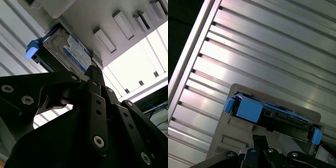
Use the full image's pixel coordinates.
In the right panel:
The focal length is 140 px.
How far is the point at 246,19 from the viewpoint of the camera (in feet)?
1.048

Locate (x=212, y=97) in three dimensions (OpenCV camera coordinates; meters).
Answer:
(-0.090, 0.032, 0.314)

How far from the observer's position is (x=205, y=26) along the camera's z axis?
315 millimetres

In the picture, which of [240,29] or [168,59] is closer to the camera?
[240,29]

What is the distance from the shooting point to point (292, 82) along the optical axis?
320 millimetres

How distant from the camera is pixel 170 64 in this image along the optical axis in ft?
3.613

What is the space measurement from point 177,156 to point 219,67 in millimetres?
222

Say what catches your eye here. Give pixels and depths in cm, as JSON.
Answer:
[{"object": "holder", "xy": [228, 131], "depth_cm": 30.5}]

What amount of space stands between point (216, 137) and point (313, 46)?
302 millimetres

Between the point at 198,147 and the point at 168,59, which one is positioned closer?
the point at 198,147

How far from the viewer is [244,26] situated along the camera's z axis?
0.319m

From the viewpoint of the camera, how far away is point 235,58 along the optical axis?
0.317 metres

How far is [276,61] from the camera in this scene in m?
0.320

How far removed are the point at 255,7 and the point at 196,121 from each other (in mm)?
294

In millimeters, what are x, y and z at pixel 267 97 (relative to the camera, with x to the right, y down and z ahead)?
(36, 30, 313)

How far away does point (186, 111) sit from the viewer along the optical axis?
1.021ft

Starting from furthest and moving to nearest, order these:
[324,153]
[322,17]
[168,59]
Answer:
[168,59] > [322,17] > [324,153]

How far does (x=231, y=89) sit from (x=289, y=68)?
0.140 metres
